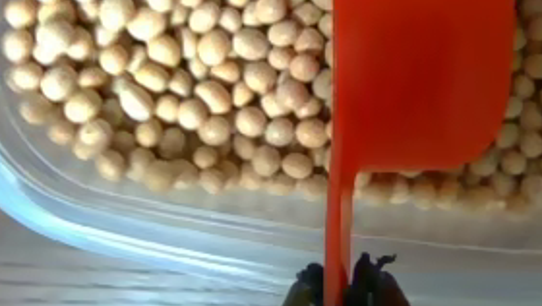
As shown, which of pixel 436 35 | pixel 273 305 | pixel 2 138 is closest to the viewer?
pixel 436 35

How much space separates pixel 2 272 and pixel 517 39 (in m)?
0.170

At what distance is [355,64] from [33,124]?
71 mm

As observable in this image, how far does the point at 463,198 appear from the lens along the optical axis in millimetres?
138

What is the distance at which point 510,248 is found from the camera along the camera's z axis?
128mm

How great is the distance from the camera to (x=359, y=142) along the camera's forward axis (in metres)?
0.101

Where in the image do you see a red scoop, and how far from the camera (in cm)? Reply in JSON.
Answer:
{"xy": [422, 14], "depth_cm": 9.7}

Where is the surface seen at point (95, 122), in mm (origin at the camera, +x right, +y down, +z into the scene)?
(-36, -6, 134)

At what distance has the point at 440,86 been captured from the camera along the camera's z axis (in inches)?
3.92

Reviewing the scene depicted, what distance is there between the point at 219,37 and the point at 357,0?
4.6 cm

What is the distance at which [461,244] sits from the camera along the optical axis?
133 millimetres

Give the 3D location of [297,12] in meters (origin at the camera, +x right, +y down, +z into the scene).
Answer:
(0.006, -0.031, 0.135)

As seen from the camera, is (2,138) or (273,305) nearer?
(2,138)

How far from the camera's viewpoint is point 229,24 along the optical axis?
13.6 cm

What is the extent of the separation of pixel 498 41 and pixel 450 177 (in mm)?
47

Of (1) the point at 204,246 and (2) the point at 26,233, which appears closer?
(1) the point at 204,246

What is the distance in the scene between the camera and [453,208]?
138 mm

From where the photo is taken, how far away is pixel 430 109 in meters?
0.101
